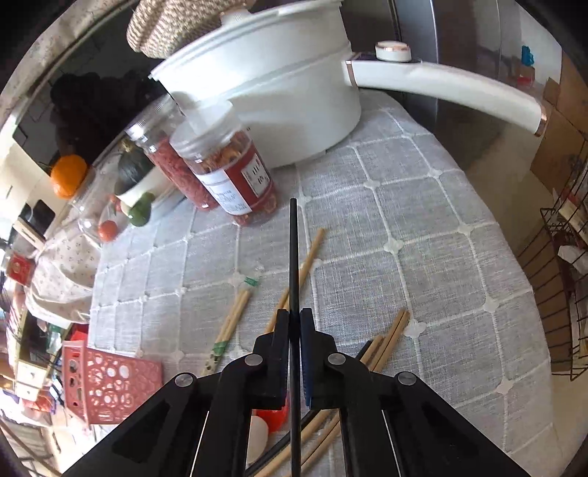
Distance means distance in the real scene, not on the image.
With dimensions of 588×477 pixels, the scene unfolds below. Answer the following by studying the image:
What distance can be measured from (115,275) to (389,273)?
0.39 metres

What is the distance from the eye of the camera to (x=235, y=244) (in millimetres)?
230

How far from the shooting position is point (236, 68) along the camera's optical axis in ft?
0.43

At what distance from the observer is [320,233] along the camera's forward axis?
0.20 m

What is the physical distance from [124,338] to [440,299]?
14.05 inches

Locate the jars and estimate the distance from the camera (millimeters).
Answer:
[228, 173], 165 millimeters

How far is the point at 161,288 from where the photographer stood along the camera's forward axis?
236 millimetres

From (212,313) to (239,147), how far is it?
0.15 m

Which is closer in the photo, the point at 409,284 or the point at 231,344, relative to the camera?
the point at 409,284

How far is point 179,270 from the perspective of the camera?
23.9 centimetres

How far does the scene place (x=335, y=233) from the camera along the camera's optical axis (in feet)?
0.65

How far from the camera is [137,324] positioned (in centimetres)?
22.6

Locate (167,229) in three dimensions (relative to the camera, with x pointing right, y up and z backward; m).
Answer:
(-0.178, 0.039, -0.279)

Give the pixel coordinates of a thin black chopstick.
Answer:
[293,253]

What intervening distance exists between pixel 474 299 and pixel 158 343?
1.012 feet

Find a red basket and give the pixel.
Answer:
[110, 382]

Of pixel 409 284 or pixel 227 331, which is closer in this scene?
pixel 409 284

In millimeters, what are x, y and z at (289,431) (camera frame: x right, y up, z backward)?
(-5, -134, -138)

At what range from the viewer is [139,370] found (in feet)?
0.53

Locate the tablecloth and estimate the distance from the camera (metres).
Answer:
[423,220], 0.176 metres

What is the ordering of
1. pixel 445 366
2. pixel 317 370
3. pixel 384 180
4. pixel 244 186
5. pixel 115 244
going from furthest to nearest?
1. pixel 115 244
2. pixel 384 180
3. pixel 244 186
4. pixel 445 366
5. pixel 317 370
